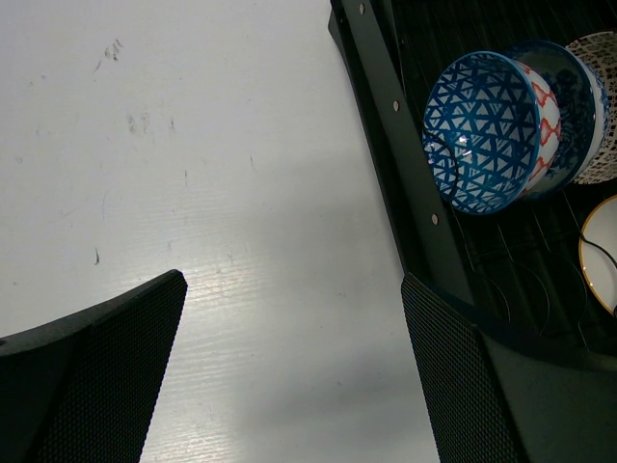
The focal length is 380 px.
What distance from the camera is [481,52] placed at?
0.839ft

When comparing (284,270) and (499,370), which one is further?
(284,270)

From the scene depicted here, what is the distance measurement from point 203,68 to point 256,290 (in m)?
0.237

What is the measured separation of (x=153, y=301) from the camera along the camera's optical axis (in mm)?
120

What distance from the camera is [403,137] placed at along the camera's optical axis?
0.295 m

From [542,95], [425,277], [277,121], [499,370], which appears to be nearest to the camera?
[499,370]

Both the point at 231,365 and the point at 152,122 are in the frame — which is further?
the point at 152,122

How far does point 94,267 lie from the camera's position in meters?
0.335

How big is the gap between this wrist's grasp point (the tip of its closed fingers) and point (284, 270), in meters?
0.201

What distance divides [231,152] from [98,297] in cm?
17.9

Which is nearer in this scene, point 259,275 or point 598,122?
point 598,122

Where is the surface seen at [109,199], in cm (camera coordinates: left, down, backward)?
(18.4, -3.2, -35.0)

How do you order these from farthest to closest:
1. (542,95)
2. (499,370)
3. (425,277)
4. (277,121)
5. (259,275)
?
(277,121), (259,275), (425,277), (542,95), (499,370)

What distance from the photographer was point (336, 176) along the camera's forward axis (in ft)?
1.228

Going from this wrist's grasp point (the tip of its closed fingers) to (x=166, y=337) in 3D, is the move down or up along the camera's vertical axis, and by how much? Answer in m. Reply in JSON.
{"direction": "down", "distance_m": 0.018}

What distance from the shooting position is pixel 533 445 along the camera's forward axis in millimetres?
66

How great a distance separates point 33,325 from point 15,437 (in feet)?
1.030

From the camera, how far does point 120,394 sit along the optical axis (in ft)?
0.327

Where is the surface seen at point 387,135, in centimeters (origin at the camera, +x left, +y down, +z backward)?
(-6.9, -8.5, -32.6)

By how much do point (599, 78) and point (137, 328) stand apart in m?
0.305

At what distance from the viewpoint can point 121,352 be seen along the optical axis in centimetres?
10.1

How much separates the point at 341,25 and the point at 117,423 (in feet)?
1.247

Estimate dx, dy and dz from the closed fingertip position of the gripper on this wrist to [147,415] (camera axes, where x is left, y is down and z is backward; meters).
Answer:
(0.044, 0.039, 0.033)

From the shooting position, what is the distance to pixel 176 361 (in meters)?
0.323

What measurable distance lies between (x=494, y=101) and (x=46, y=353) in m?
0.328

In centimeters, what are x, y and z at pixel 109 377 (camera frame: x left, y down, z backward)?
(5.0, 3.6, -9.4)

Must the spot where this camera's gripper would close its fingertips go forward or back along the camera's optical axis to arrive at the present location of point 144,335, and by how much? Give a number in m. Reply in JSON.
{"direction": "back", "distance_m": 0.036}
